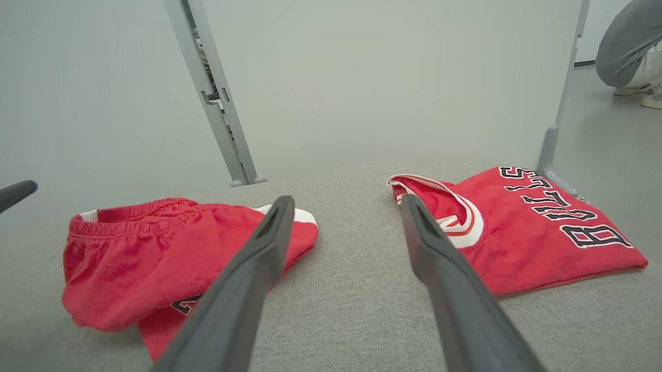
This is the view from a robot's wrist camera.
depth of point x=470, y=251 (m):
0.22
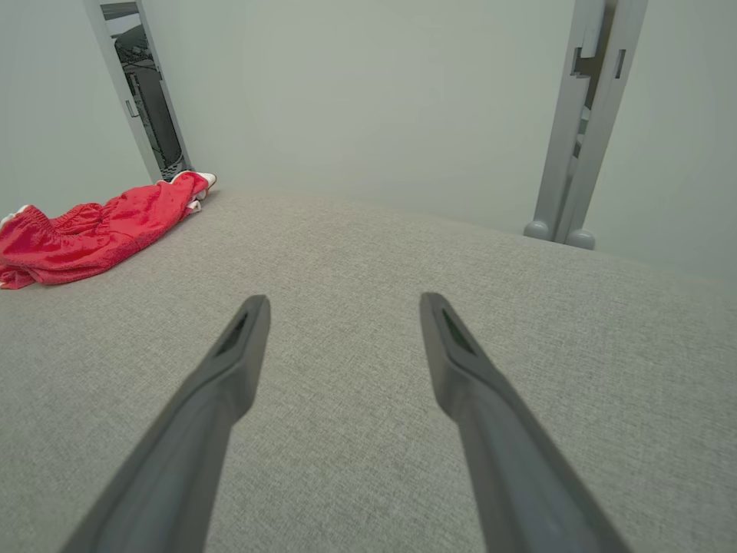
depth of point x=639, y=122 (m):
0.53
